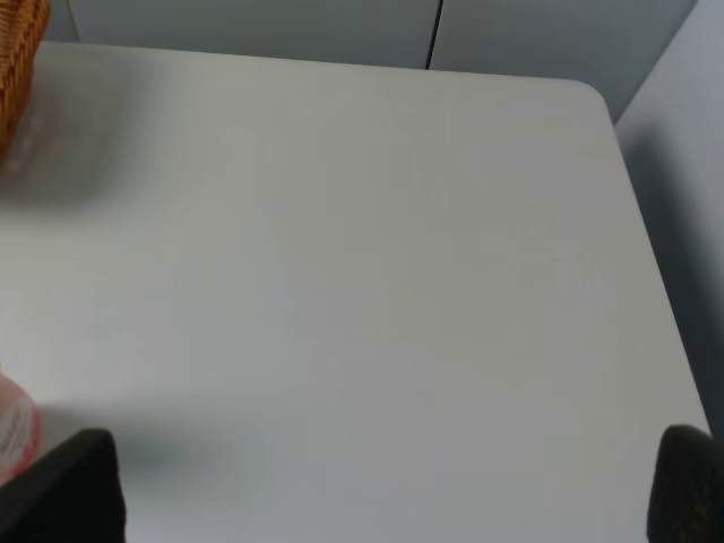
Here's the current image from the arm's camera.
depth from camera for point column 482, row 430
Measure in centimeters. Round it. ~46 cm
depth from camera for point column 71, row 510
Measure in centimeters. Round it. ~11 cm
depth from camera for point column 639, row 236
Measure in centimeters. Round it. ~58 cm
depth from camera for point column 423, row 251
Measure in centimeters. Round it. ~54 cm
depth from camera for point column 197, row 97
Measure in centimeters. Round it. ~60 cm
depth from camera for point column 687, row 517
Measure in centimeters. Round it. ~11 cm
